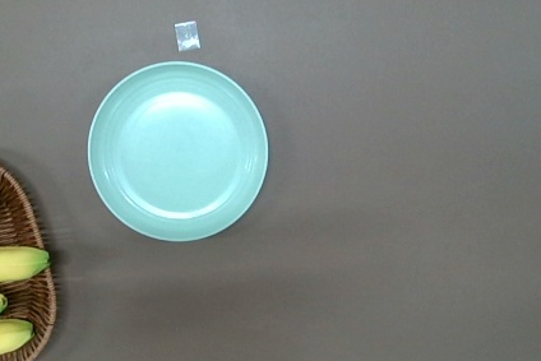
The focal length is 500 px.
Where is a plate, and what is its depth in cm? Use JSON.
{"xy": [177, 137], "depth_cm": 55.9}
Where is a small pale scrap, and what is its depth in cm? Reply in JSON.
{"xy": [185, 29], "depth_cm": 54.6}
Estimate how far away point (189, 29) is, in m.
0.55
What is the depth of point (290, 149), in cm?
56.4
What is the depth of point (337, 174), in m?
0.57
